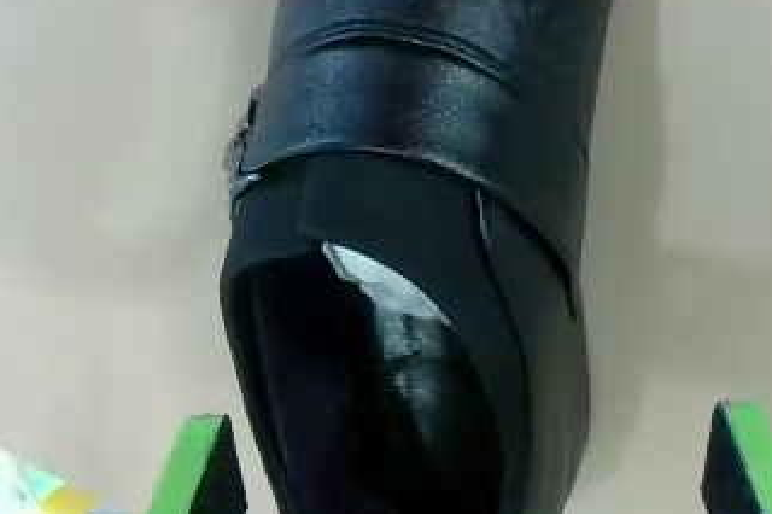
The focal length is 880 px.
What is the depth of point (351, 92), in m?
0.16
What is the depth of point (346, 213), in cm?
15.4
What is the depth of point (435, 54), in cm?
16.0
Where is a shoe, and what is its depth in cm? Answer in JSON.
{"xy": [442, 18], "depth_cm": 16.2}
